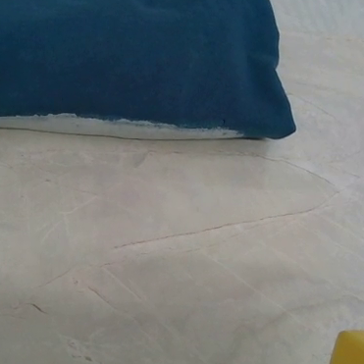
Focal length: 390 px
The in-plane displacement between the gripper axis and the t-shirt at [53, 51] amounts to 3.7 centimeters to the left and 6.0 centimeters up.
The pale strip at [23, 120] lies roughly 13.4 centimeters from the fingertips.
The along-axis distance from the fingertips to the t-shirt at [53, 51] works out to 11.8 centimeters.
